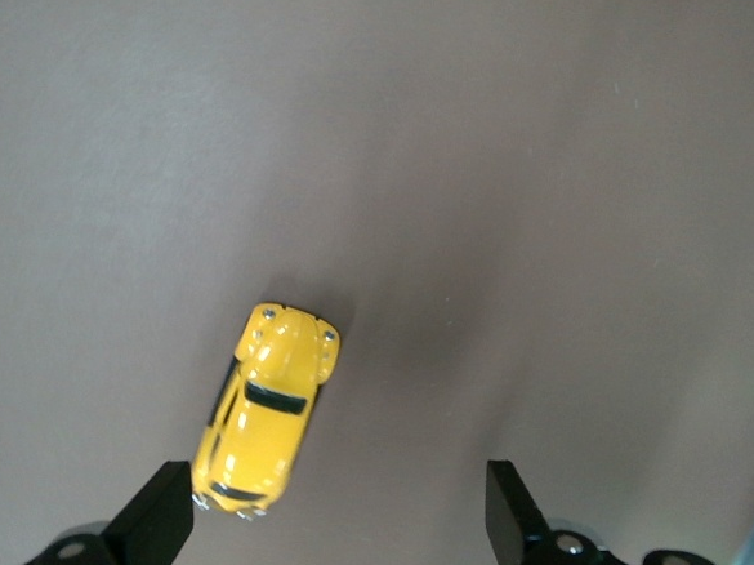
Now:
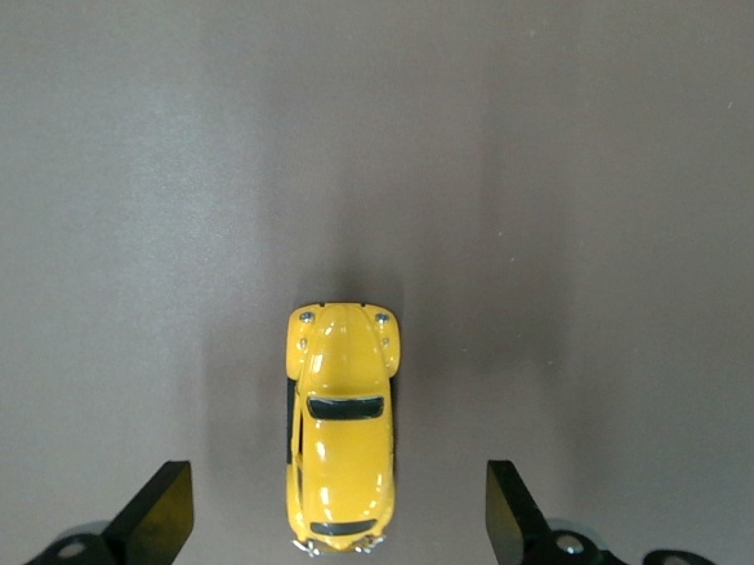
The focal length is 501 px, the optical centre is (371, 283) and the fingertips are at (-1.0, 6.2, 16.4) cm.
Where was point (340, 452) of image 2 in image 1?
[256, 432]
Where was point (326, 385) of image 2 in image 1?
[265, 375]
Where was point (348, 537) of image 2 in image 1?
[237, 502]
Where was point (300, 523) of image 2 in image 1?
[202, 478]
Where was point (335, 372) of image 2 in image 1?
[276, 366]
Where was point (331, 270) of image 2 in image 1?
[301, 280]
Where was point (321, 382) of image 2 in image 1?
[262, 371]
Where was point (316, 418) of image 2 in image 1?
[248, 399]
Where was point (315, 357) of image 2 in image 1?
[263, 349]
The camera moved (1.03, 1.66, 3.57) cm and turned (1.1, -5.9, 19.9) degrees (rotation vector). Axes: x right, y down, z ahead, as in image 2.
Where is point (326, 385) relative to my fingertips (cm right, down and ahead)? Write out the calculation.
In image 1: (265, 375)
Lens distortion: small
Corrected for the turn = (265, 375) rotated by (-1.1, 5.9, -19.9) degrees = (355, 405)
Shift in x = 355 - 326 = 29 px
Pixels from centre = 355 - 371 = -16 px
Depth = (focal length × move right - pixels from centre × move ahead) / shift = (501 × 1.03 - (-16) × 3.57) / 29 = (516.03 - (-57.12)) / 29 = 573.15 / 29 = 19.8 cm
Right of the camera = (x - centre x) × depth / focal length = (326 - 371) × 19.8 / 501 = -1.8 cm
Down from the camera = (y - centre y) × depth / focal length = (385 - 283) × 19.8 / 501 = 4.0 cm
From the fingertips = (right, down, depth) - fingertips = (-1.8, 4.0, 19.8) - (-1.0, 6.2, 16.4) = (-0.8, -2.2, 3.4) cm
Between the fingers? no
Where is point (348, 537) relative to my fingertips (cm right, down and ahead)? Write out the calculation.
In image 1: (237, 502)
Lens distortion: small
Corrected for the turn = (237, 502) rotated by (-1.1, 5.9, -19.9) degrees = (372, 534)
Shift in x = 372 - 348 = 24 px
Pixels from centre = 372 - 371 = 1 px
Depth = (focal length × move right - pixels from centre × move ahead) / shift = (501 × 1.03 - 1 × 3.57) / 24 = (516.03 - 3.57) / 24 = 512.46 / 24 = 21.4 cm
Right of the camera = (x - centre x) × depth / focal length = (348 - 371) × 21.4 / 501 = -1.0 cm
Down from the camera = (y - centre y) × depth / focal length = (537 - 283) × 21.4 / 501 = 10.8 cm
From the fingertips = (right, down, depth) - fingertips = (-1.0, 10.8, 21.4) - (-1.0, 6.2, 16.4) = (0.0, 4.6, 5.0) cm
Between the fingers? no
